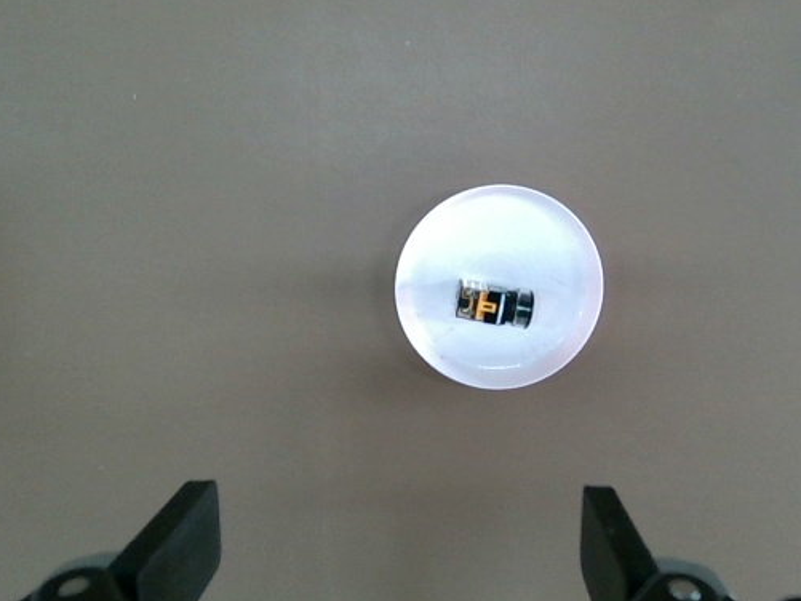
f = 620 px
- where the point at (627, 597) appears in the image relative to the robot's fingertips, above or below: below
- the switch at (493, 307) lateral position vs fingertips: 5 cm right
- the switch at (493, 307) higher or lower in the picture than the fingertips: higher
